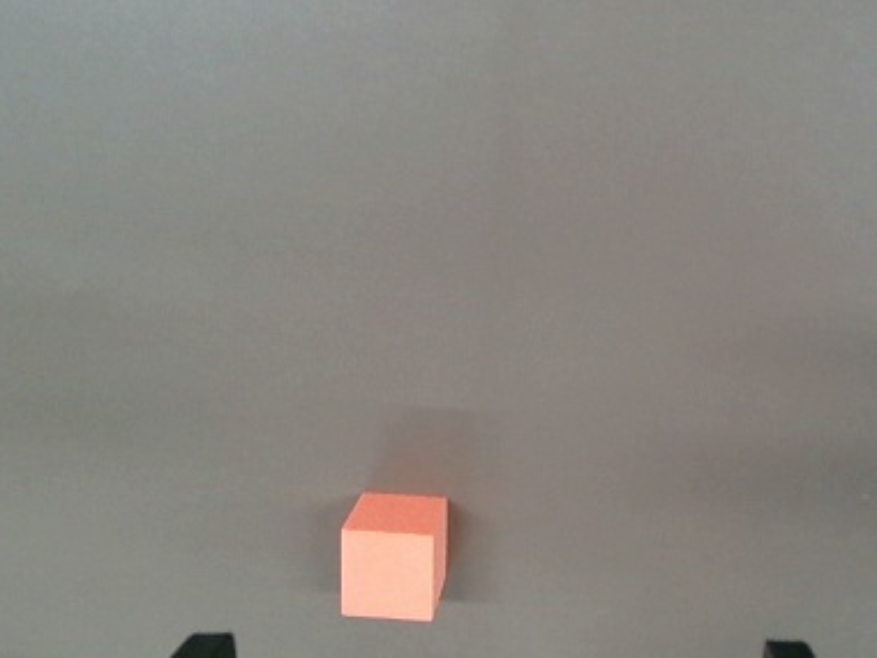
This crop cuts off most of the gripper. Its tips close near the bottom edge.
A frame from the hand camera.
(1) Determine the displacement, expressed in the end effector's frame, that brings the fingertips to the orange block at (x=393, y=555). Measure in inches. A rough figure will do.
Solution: You'd move 4 inches left, 5 inches down and 16 inches forward.
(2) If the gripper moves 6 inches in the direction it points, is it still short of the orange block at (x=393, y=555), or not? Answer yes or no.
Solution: Yes.
